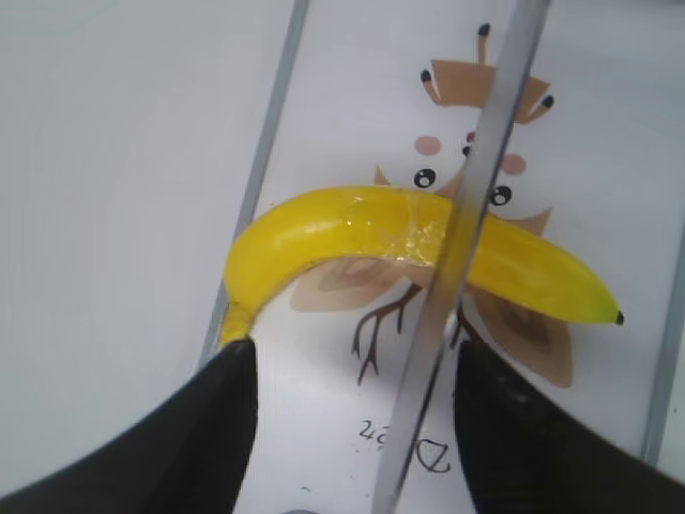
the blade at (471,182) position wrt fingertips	right: 59 millimeters, then up: 9 millimeters, then forward: 151 millimeters
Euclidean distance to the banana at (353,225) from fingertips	125 millimeters
